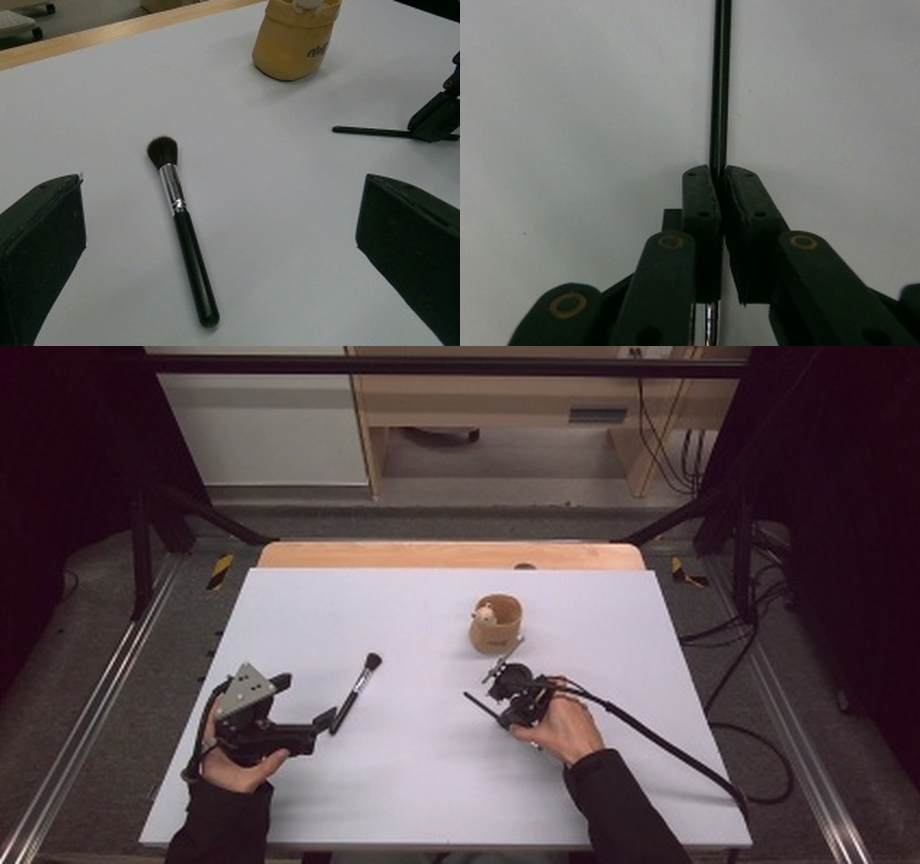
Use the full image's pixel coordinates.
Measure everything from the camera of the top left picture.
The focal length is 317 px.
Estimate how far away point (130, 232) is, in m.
0.22
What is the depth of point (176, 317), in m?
0.18
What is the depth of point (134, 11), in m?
1.97
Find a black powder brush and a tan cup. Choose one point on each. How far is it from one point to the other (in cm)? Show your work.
Black powder brush: pixel (182, 229), depth ≈ 21.0 cm
Tan cup: pixel (296, 35), depth ≈ 31.7 cm
Offset across the image ≈ 20.8 cm
Depth offset = 31.7 − 21.0 = 10.7 cm
Total distance = √(offset across the image² + depth offset²) = √(20.8² + 10.7²) = 23.4 cm
